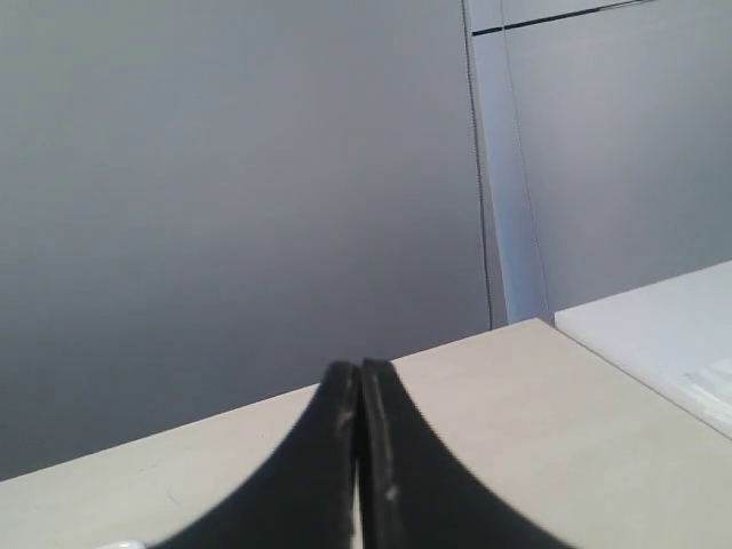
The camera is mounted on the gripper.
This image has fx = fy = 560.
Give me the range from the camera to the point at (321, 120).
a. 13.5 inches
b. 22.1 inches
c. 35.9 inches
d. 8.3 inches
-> c.
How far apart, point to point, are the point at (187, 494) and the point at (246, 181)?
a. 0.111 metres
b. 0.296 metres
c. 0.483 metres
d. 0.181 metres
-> c.
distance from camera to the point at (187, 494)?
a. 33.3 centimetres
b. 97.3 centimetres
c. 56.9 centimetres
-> c.
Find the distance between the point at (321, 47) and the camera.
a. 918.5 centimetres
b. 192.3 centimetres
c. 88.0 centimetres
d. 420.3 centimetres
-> c.
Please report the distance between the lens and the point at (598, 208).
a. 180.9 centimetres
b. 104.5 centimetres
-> b.
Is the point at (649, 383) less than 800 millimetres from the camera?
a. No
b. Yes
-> b.
